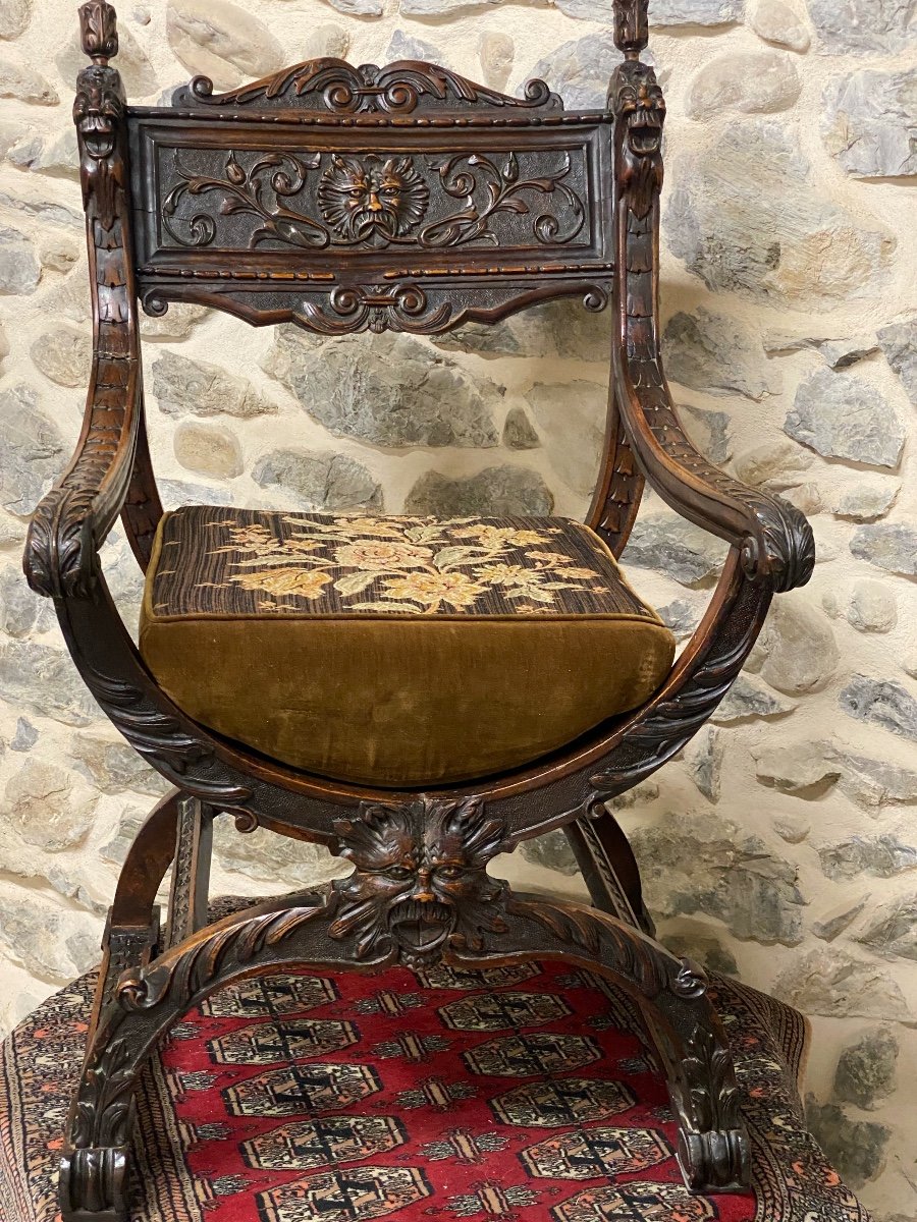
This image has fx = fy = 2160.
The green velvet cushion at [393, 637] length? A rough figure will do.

0.5 m, roughly.

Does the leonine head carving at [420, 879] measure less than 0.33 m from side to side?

Yes

